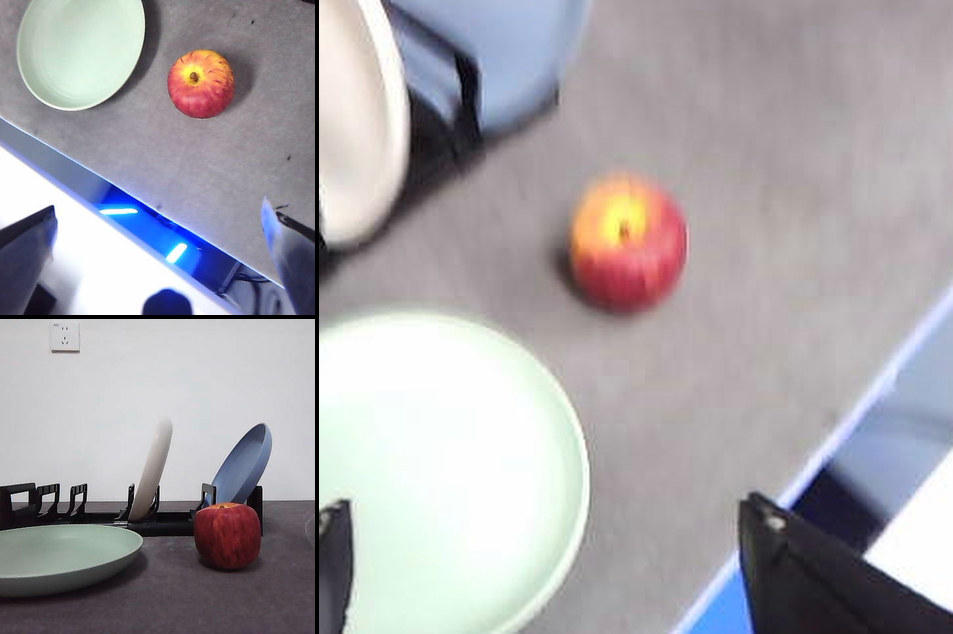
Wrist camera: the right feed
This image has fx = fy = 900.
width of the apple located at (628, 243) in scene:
2.8 in.
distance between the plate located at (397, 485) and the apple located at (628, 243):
7.5 in.
